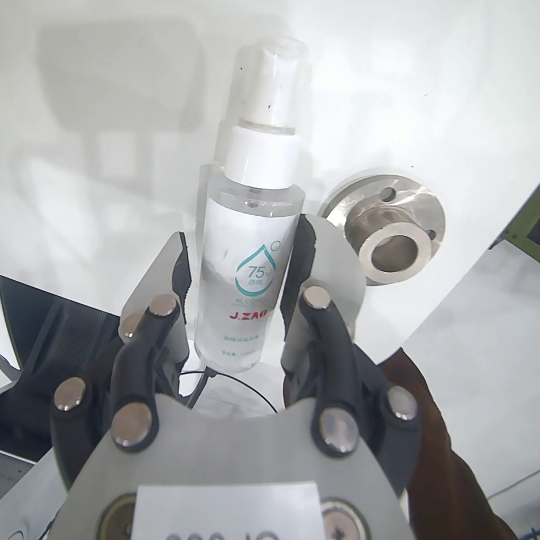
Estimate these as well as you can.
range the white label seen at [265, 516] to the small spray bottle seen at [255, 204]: 7.9 cm
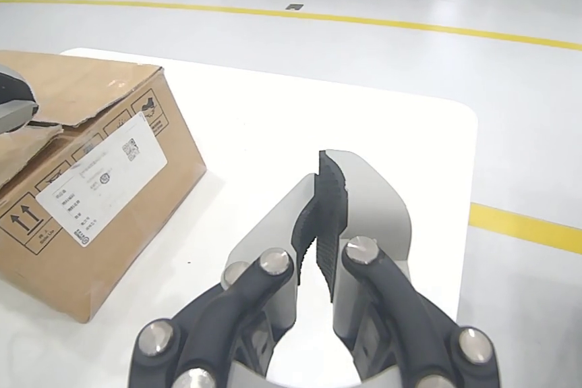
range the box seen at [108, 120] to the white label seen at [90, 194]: 7.4 cm
